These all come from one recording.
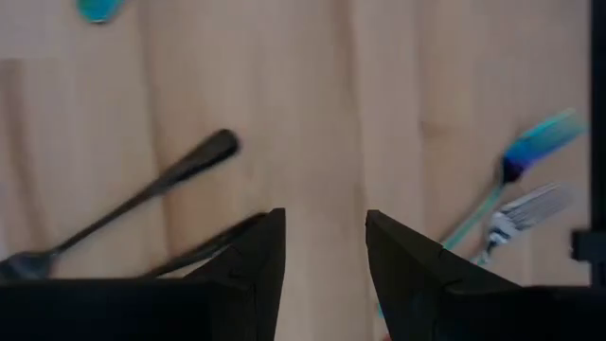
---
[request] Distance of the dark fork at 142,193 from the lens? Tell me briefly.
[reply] Around 19.6 cm.
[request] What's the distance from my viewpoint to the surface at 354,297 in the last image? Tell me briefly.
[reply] Roughly 22.8 cm.
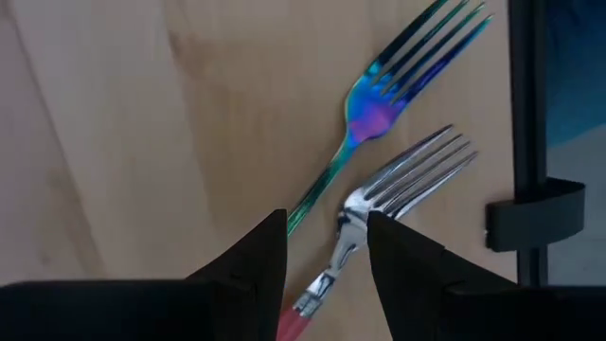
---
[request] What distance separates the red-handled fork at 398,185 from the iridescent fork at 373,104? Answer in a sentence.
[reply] It's about 4.1 cm.
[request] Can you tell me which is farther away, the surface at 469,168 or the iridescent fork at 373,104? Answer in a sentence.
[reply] The surface at 469,168 sits farther back.
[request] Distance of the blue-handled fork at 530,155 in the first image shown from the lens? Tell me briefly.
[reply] Depth: 24.8 cm.
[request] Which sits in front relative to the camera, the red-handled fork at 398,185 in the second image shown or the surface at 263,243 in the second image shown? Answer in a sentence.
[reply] Pretty sure it's the surface at 263,243 in the second image shown.
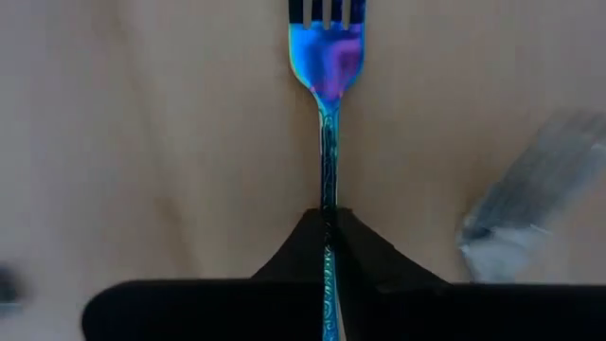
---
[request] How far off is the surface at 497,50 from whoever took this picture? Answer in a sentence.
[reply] The depth is 10.6 cm.
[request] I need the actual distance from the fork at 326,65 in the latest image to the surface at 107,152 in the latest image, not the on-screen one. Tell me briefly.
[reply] 8.3 cm
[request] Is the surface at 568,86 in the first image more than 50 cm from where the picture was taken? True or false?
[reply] False.
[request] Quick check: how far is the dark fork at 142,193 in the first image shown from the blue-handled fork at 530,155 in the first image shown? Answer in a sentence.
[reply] I get 29.5 cm.
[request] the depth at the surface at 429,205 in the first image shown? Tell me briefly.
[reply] 23.4 cm, roughly.
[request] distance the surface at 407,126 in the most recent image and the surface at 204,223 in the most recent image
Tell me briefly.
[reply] roughly 8.2 cm
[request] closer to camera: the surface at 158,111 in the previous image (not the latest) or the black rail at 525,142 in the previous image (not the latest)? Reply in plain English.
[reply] Looks like the surface at 158,111 in the previous image (not the latest).
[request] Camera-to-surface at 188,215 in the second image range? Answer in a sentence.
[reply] I'd say 12.8 cm.
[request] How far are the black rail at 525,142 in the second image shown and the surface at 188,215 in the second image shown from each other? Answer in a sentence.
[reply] My estimate is 17.5 cm.
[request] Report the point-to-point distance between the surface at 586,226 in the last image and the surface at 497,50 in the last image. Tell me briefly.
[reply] About 7.6 cm.
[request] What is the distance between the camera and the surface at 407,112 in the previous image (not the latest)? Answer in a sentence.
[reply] Its depth is about 14.4 cm.
